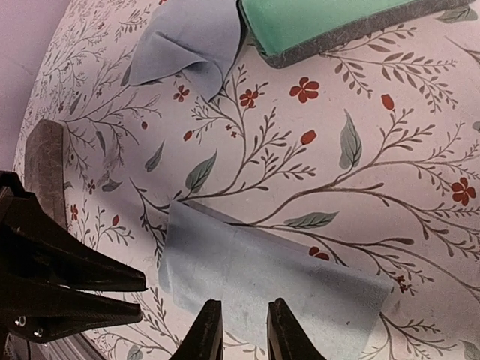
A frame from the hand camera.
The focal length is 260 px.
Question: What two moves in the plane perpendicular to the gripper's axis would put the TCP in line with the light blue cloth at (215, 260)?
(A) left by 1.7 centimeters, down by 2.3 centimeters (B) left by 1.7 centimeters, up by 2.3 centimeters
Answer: A

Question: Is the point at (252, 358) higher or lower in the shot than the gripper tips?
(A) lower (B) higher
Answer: A

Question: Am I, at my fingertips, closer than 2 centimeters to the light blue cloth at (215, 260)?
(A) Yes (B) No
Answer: B

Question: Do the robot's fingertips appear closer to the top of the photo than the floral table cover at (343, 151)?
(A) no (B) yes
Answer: A

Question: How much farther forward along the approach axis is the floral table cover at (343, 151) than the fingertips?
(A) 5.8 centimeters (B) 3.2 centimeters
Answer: A

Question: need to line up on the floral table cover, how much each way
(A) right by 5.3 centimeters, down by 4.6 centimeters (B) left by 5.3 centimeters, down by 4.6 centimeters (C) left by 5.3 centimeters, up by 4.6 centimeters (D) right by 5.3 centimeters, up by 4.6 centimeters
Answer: D

